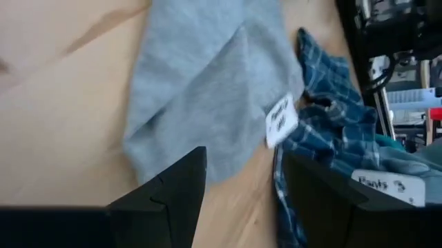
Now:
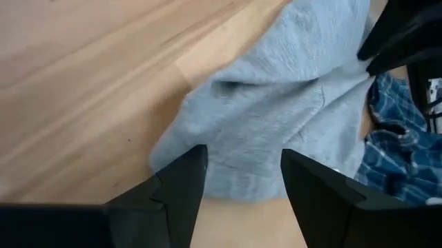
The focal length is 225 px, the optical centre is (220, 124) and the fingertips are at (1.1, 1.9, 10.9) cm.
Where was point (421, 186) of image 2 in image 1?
[347, 159]
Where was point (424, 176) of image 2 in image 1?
[352, 150]
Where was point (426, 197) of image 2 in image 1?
[351, 170]
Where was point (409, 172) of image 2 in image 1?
[339, 147]
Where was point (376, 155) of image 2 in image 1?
[302, 130]
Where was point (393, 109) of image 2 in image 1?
[323, 83]
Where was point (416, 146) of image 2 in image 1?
[344, 119]
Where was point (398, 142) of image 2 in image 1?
[327, 116]
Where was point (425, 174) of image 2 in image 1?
[354, 148]
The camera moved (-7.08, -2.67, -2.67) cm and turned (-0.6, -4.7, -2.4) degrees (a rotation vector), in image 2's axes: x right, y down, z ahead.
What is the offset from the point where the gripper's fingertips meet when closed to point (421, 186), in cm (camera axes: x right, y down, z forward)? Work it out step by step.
In image 1: (347, 159)
Lens distortion: small
Without the rotation = (347, 159) rotated by (0.6, 4.7, 2.4) degrees = (371, 164)
Shift in x = 371 − 421 = -50 px
Pixels from centre = 371 − 220 = 151 px
Depth = (focal length × move right − pixels from centre × move ahead) ÷ shift = (225 × (-7.08) − 151 × (-2.67)) ÷ (-50) = (-1593 − (-403.17)) ÷ (-50) = -1189.83 ÷ (-50) = 23.8 cm
Right of the camera ≈ 21.6 cm
Down from the camera ≈ 6.7 cm
Offset = (right, down, depth) − fingertips = (21.6, 6.7, 23.8) − (1.1, 1.9, 10.9) = (20.5, 4.8, 12.9) cm
Between the fingers? no
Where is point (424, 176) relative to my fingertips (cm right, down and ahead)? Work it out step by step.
In image 1: (352, 150)
Lens distortion: small
Without the rotation = (352, 150) rotated by (0.6, 4.7, 2.4) degrees = (377, 155)
Shift in x = 377 − 424 = -47 px
Pixels from centre = 377 − 220 = 157 px
Depth = (focal length × move right − pixels from centre × move ahead) ÷ shift = (225 × (-7.08) − 157 × (-2.67)) ÷ (-47) = (-1593 − (-419.19)) ÷ (-47) = -1173.81 ÷ (-47) = 25.0 cm
Right of the camera ≈ 23.0 cm
Down from the camera ≈ 5.9 cm
Offset = (right, down, depth) − fingertips = (23.0, 5.9, 25.0) − (1.1, 1.9, 10.9) = (21.9, 4.0, 14.1) cm
Between the fingers? no
